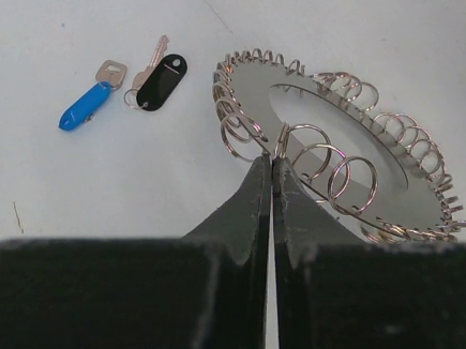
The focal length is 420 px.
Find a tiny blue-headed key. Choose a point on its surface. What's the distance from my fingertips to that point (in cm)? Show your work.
Where the fingertips would meet: at (271, 168), depth ≈ 14.9 cm
Tiny blue-headed key: at (109, 77), depth ≈ 32.2 cm
Forward = object depth - fingertip depth = 32.2 - 14.9 = 17.3 cm
Right of the fingertips ≈ -12.7 cm
Down from the fingertips ≈ -5.0 cm
Straight-line distance = sqrt(forward^2 + right^2 + down^2) = sqrt(17.3^2 + (-12.7)^2 + (-5.0)^2) = 22.0 cm
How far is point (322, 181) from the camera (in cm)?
23.6
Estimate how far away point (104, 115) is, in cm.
31.5
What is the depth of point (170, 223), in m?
0.279
